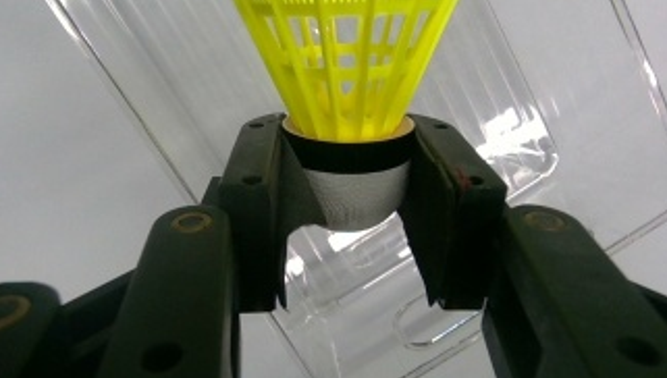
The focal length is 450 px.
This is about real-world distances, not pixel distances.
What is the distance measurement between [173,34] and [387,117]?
148 millimetres

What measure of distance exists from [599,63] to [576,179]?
61 mm

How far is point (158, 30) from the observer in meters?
0.197

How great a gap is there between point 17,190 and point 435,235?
20.0 centimetres

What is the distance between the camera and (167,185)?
0.693ft

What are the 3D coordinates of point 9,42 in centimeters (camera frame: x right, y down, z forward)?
(-14.0, -6.4, 18.9)

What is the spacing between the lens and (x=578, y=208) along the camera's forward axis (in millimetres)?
247

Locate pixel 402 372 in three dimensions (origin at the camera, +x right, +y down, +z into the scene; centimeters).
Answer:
(3.8, 10.1, 25.0)

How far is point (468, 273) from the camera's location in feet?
0.278

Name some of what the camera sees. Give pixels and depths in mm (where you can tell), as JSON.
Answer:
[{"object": "cork", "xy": [354, 190], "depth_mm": 94}, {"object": "tray", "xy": [632, 119], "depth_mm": 242}, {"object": "yellow skirt", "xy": [345, 17]}]

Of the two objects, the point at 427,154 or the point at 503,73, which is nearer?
the point at 427,154

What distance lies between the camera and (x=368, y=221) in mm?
99

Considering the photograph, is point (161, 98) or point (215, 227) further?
point (161, 98)

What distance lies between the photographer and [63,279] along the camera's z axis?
21.2 centimetres

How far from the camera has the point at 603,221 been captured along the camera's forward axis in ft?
0.824

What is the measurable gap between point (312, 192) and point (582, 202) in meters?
0.205

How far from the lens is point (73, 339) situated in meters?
0.064

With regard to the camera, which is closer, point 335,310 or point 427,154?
point 427,154
